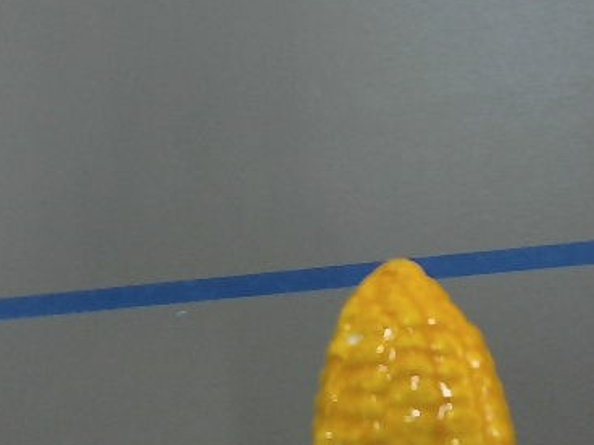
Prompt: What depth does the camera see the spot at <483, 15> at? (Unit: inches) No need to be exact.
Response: Looks like 13in.

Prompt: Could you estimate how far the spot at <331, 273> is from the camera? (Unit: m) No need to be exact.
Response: Close to 0.32m.

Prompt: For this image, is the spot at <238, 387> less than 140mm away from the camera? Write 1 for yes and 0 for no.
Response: 0

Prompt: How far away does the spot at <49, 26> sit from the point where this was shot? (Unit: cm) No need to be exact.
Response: Close to 38cm.

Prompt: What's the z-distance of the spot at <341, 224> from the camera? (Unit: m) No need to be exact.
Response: Roughly 0.33m.

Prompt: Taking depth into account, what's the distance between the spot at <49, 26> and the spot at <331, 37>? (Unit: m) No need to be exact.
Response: About 0.14m.

